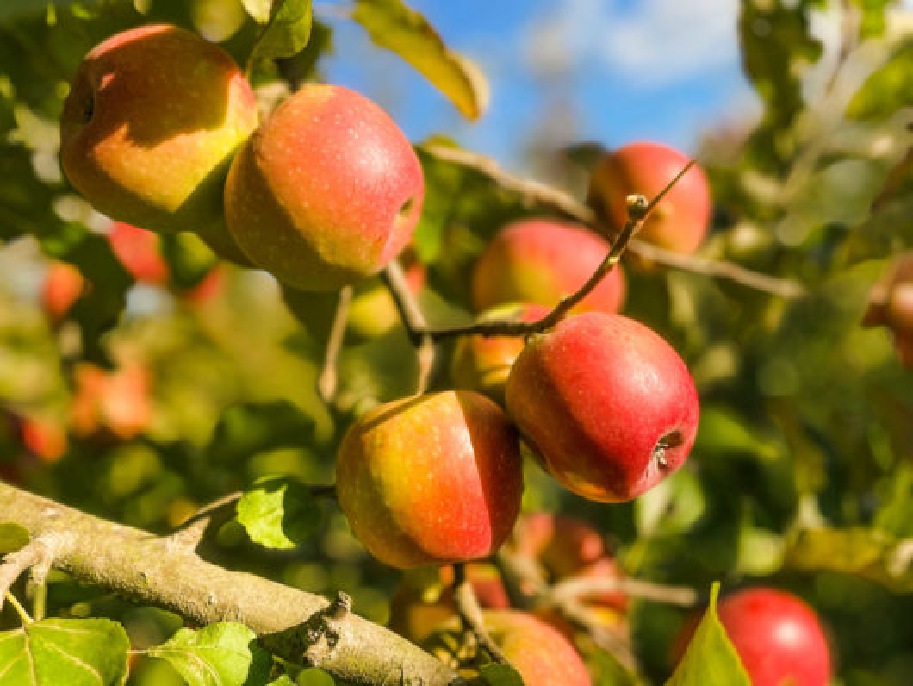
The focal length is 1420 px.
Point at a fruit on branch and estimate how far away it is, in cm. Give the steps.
Pixel: (155, 128)
Edge pixels: (147, 228), (164, 24)
Size in the image = √((164 − 147)² + (228 − 24)²) = 205 px
Real size ≈ 7.0 cm
Distance = focal length × real size / size in the image = 1420 × 7.0 / 205 = 48.5 cm
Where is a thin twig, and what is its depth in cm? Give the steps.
Pixel: (590, 219)
Edge pixels: (421, 147), (800, 295)
Size in the image = √((800 − 421)² + (295 − 147)²) = 407 px
Real size ≈ 18.5 cm
Distance = focal length × real size / size in the image = 1420 × 18.5 / 407 = 64.5 cm
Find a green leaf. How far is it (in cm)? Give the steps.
Pixel: (279, 512)
Edge pixels: (238, 509), (321, 517)
Size in the image = √((321 − 238)² + (517 − 509)²) = 83 px
Real size ≈ 2.9 cm
Distance = focal length × real size / size in the image = 1420 × 2.9 / 83 = 49.6 cm
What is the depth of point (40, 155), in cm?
60.8
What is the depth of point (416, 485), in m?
0.47
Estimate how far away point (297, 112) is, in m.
0.49
